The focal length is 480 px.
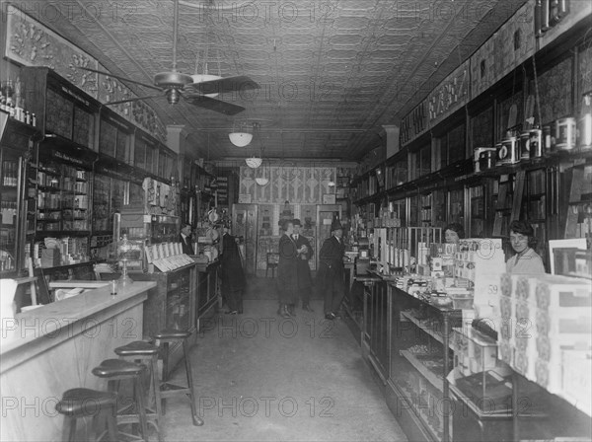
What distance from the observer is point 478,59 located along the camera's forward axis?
19.0 ft

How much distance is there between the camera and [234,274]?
8117 millimetres

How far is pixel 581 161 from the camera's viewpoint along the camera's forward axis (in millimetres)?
3512

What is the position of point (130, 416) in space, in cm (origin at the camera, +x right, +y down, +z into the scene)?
(-112, 133, 325)

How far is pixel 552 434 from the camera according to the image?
2.23 m

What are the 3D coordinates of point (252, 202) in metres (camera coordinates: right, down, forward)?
(-1.41, -0.58, 15.28)

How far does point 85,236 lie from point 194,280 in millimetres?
1583

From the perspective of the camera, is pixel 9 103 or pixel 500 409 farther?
pixel 9 103

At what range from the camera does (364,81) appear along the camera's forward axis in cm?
699

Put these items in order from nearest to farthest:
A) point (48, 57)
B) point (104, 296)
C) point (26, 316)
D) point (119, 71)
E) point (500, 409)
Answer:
1. point (500, 409)
2. point (26, 316)
3. point (104, 296)
4. point (48, 57)
5. point (119, 71)

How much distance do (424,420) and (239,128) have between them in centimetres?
786

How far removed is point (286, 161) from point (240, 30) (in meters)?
9.79

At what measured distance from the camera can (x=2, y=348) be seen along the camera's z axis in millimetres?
2180

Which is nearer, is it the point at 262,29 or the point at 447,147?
the point at 262,29

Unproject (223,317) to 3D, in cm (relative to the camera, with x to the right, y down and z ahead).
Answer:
(-123, 163, 808)

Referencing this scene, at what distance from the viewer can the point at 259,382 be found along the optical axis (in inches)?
189

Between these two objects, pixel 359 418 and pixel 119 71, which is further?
pixel 119 71

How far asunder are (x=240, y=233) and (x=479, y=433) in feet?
42.9

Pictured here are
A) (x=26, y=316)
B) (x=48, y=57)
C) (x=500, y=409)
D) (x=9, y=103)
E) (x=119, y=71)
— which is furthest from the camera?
(x=119, y=71)

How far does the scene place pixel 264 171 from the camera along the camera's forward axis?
50.3 feet

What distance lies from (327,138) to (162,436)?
9037 mm

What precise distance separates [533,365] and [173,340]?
2.76 meters

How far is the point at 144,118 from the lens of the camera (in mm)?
8781
